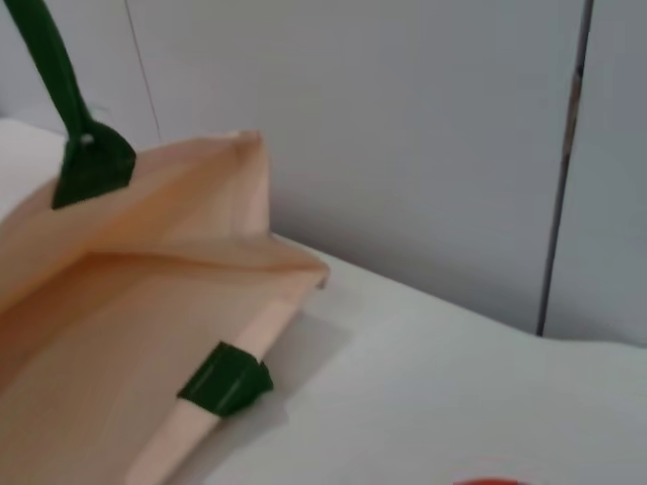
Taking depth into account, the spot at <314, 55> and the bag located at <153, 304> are 200 millimetres apart.
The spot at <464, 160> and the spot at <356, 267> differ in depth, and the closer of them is the spot at <464, 160>.
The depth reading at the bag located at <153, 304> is 419 millimetres.
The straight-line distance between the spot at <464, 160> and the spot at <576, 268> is 91 millimetres.
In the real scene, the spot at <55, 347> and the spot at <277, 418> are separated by 164 millimetres, point to point.
